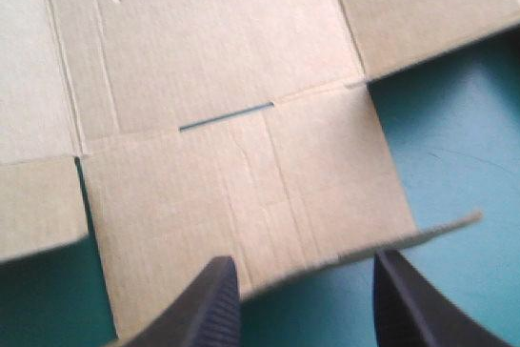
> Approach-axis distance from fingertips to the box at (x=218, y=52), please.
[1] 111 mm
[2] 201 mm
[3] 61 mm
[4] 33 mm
[2]
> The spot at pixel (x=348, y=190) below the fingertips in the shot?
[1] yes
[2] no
[2]
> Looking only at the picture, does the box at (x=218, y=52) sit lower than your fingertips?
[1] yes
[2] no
[2]
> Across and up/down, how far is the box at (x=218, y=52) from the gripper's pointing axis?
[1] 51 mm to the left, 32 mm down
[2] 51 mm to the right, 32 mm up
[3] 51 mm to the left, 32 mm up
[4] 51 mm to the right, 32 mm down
[3]
